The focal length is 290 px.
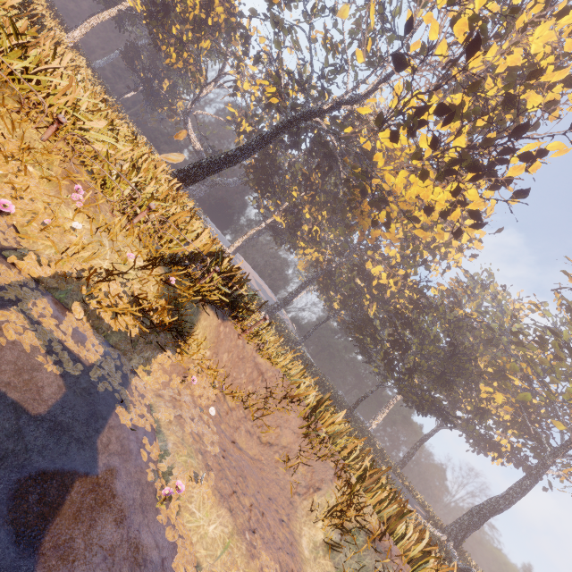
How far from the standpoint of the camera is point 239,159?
18.2 meters

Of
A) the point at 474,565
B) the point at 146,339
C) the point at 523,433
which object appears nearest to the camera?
the point at 146,339

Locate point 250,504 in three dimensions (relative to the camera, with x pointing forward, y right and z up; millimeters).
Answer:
(5070, -626, -3874)

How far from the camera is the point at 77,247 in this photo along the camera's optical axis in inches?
194

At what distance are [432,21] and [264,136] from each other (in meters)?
10.0

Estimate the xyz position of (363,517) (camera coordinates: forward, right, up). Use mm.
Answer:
(7301, 1973, -5920)

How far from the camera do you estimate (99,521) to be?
8.95ft

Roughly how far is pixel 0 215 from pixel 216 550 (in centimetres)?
570

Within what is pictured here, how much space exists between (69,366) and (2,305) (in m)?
1.01

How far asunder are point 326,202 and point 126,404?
37229 millimetres

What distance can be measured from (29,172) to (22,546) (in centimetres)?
531

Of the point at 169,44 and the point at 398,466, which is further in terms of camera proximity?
the point at 398,466

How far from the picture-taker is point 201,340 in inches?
256

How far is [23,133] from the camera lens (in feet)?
15.4

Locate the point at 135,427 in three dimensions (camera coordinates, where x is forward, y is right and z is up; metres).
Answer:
(4.07, -2.14, -2.01)

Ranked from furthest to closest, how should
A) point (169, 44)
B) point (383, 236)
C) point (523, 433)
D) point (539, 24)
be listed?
point (523, 433) > point (169, 44) > point (383, 236) > point (539, 24)

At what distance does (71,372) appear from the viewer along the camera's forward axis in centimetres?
359

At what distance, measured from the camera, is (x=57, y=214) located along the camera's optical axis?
473 centimetres

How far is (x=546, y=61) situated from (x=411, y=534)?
1075 inches

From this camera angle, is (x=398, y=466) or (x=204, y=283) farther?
(x=398, y=466)

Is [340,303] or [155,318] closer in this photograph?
[155,318]

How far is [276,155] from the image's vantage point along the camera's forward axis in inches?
1625

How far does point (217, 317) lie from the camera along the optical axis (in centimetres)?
731
